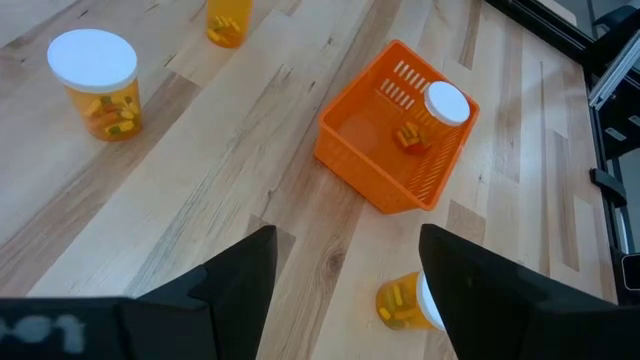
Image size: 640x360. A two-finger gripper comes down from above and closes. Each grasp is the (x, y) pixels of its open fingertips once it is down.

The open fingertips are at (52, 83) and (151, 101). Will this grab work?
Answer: Yes

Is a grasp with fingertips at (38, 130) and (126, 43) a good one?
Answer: Yes

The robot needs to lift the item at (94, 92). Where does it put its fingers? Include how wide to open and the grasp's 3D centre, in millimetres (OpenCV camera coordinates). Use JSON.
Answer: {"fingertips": [[43, 97], [157, 83]], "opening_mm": 66, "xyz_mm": [-146, -62, 216]}

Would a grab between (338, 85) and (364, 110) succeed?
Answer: Yes

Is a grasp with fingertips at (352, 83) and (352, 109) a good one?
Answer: No

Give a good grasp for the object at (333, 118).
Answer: [[392, 107], [464, 163]]

